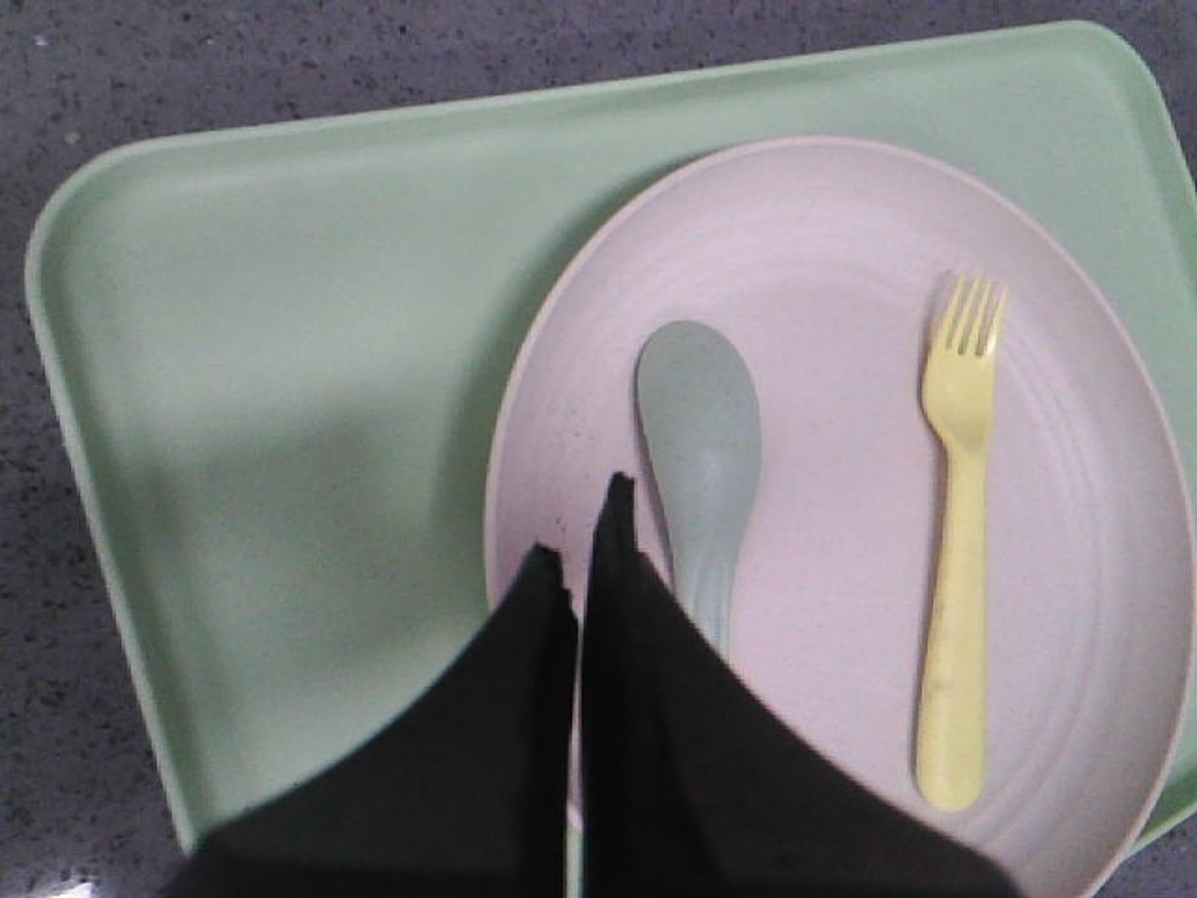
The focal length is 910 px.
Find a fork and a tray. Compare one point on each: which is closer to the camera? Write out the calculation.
Fork: pixel (958, 375), depth ~ 29.5 cm
Tray: pixel (285, 313), depth ~ 22.8 cm
Comparison: 22.8 < 29.5
Answer: tray
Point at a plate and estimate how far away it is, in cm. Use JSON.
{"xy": [812, 247], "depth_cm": 28.1}
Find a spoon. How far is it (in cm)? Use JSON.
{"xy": [696, 397], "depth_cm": 24.8}
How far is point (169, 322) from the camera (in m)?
0.22
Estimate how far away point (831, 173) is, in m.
0.27
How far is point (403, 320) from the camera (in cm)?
23.8
